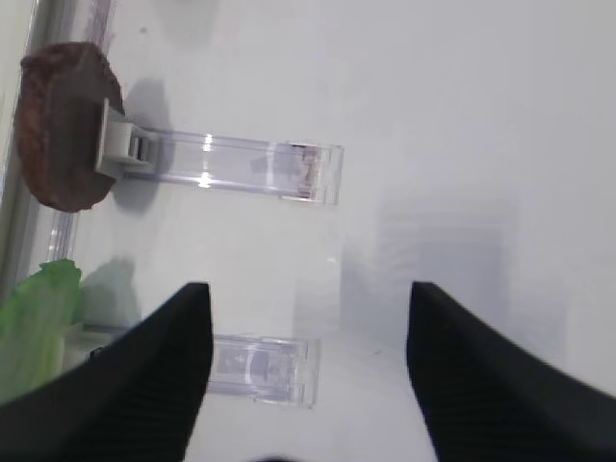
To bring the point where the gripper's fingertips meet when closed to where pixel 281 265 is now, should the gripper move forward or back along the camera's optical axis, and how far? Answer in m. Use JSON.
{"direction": "forward", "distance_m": 0.179}

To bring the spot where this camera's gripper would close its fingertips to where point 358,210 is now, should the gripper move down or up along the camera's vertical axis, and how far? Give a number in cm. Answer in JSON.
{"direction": "up", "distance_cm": 2.9}

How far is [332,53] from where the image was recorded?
1.023 ft

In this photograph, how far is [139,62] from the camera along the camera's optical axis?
0.312 metres

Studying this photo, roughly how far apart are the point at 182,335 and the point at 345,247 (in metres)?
0.212

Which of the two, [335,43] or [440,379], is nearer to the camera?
[440,379]

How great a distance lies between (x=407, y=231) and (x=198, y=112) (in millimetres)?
157

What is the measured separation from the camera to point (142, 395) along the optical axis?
2.99 inches

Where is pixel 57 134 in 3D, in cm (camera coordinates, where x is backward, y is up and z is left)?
(-22.5, 3.9, 12.0)

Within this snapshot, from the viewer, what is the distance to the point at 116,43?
1.027 ft

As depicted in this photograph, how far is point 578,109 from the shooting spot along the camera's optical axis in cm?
30.9

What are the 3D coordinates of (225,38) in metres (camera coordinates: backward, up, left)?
(-0.313, 0.118, 0.056)

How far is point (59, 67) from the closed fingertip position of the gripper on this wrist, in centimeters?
18.2

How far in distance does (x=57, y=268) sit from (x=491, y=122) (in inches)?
10.77

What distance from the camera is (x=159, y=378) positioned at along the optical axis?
0.084 metres

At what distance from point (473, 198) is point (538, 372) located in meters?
0.240

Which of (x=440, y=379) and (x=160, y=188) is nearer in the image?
(x=440, y=379)

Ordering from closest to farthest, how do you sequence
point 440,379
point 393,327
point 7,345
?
point 440,379 → point 7,345 → point 393,327

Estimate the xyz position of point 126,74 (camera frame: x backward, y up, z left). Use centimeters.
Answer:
(-31.2, 9.3, 12.1)

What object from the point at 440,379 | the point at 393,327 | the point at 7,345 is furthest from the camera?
the point at 393,327

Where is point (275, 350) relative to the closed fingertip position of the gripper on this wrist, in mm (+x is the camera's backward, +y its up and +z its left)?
(-175, -60, 22)

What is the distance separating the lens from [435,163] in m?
0.306

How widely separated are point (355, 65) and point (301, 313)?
165 mm

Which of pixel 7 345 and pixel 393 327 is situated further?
pixel 393 327

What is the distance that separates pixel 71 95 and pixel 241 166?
0.106 m

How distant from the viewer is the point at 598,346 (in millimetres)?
298

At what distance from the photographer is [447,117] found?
0.309m
